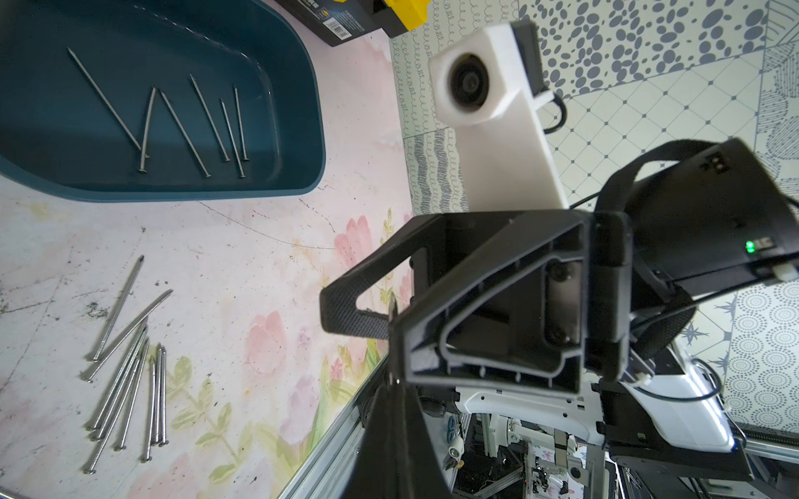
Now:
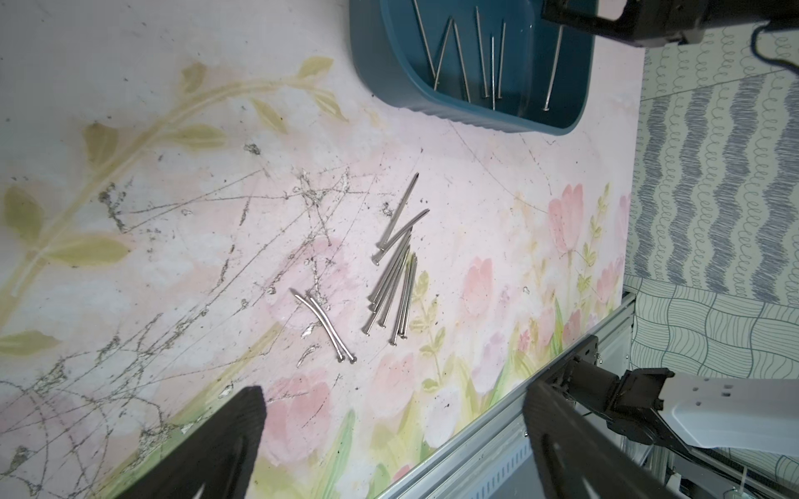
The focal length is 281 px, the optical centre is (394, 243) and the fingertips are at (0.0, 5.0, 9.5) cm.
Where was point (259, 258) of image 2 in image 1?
out of view
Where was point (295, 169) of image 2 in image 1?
out of view
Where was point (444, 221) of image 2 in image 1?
[200, 295]
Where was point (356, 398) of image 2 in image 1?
out of view
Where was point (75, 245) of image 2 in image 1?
out of view
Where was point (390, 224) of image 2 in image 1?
[106, 326]
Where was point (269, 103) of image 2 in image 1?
out of view
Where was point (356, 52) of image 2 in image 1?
out of view
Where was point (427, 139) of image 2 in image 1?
[150, 215]
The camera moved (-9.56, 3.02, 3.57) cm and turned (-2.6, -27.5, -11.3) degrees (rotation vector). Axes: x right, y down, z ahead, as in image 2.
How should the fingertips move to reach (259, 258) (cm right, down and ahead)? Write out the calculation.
Same point in image 1: out of view, so can't triangulate
Depth by eye ≈ 19.4 cm
Right of the camera = (x - centre x) * depth / focal length = (259 - 394) * 19.4 / 281 = -9.3 cm
Down from the camera = (y - centre y) * depth / focal length = (258 - 243) * 19.4 / 281 = 1.0 cm
From the fingertips = (right, down, depth) - fingertips = (-9.3, 1.0, 19.4) - (0.0, 5.0, 9.5) = (-9.3, -4.0, 9.9) cm
Would closing now pinch that exact spot? no
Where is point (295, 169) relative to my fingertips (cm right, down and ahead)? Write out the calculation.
Same point in image 1: out of view, so can't triangulate
Depth by eye ≈ 19.9 cm
Right of the camera ≈ -7.0 cm
Down from the camera ≈ -4.9 cm
From the fingertips = (right, down, depth) - fingertips = (-7.0, -4.9, 19.9) - (0.0, 5.0, 9.5) = (-7.0, -9.9, 10.4) cm
Would closing now pinch that exact spot? no
